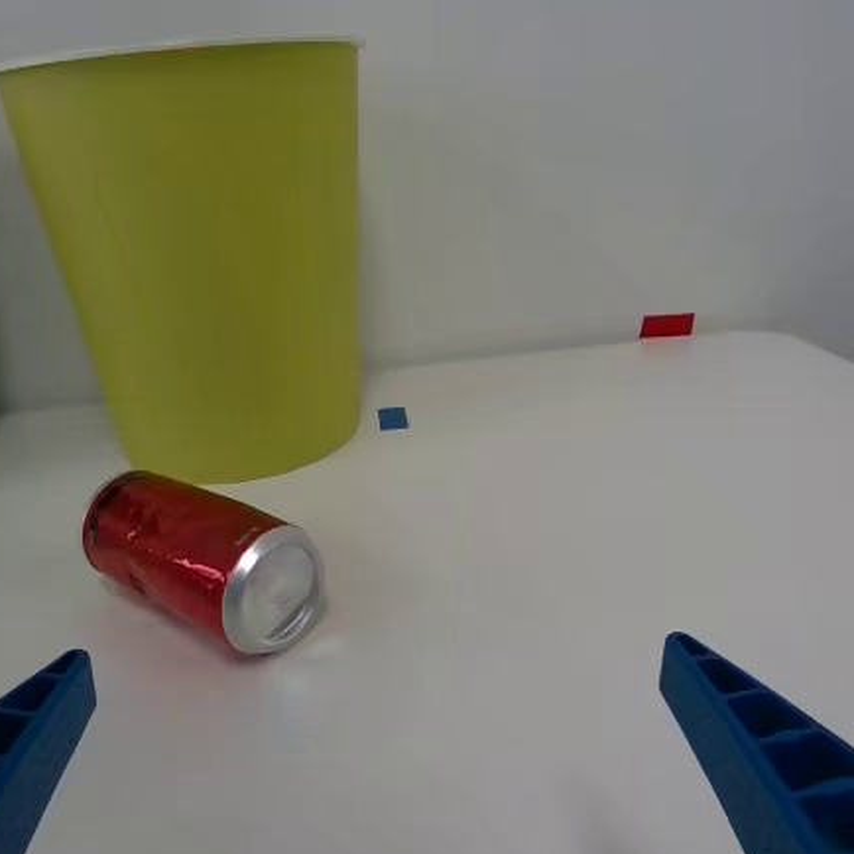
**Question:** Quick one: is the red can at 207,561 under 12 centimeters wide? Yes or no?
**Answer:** yes

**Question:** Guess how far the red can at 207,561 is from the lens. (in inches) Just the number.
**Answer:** 11.6

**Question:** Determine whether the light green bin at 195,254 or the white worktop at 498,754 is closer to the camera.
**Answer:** white worktop

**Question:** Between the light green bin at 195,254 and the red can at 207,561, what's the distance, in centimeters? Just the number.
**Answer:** 17.3

